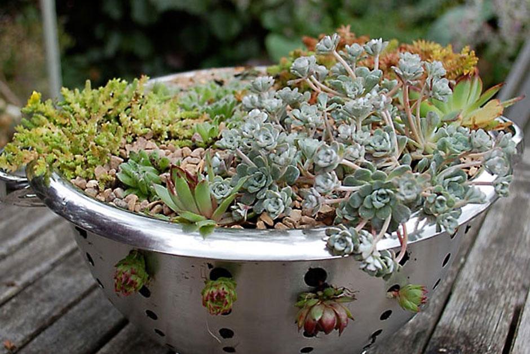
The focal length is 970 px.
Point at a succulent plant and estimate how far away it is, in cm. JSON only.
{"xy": [469, 104], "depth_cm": 62.3}
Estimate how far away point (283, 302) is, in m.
0.55
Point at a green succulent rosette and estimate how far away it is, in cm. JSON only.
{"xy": [130, 274], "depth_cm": 54.0}
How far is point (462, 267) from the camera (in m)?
0.77
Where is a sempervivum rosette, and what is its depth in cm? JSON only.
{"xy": [323, 310], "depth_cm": 53.4}
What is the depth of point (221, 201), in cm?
55.1
